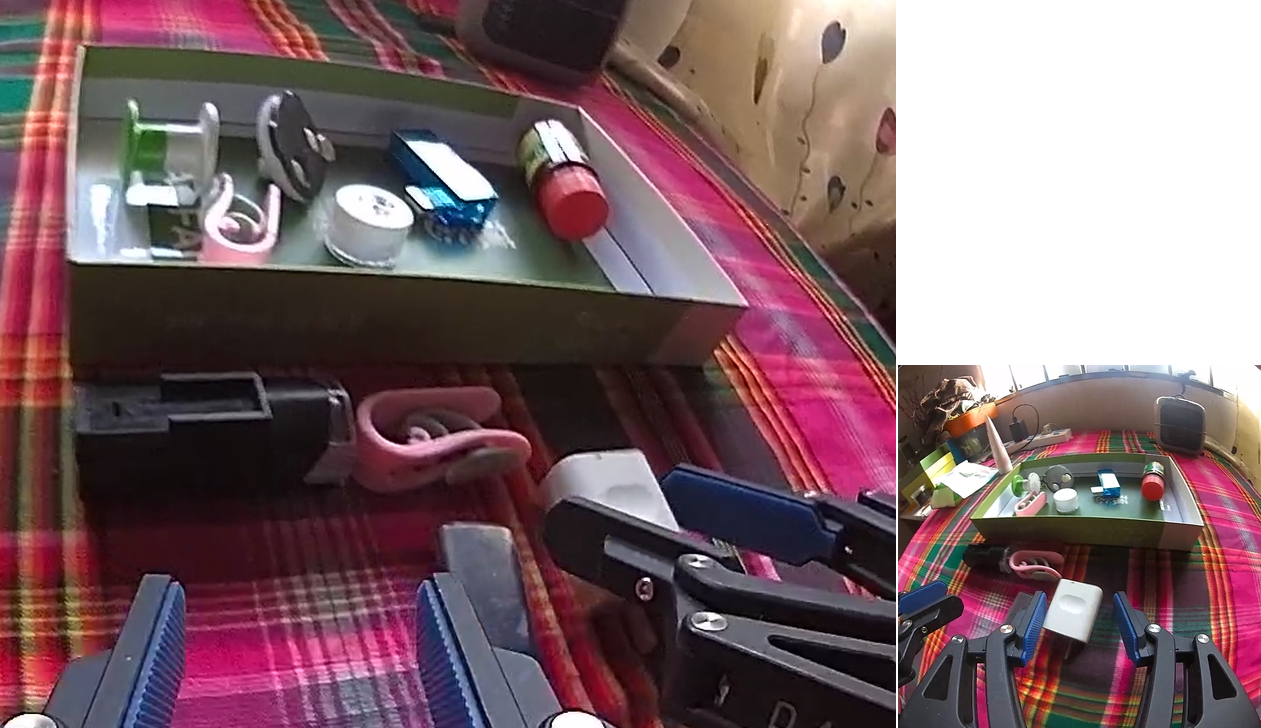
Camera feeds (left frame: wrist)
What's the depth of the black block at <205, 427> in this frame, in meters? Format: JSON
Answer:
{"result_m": 0.151}
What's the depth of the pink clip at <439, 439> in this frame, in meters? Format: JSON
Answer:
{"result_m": 0.181}
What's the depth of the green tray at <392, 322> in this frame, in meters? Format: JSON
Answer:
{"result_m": 0.203}
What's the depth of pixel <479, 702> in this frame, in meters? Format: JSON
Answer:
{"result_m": 0.084}
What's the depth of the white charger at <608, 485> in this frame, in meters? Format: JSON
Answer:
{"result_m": 0.188}
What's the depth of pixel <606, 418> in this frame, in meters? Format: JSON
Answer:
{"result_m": 0.242}
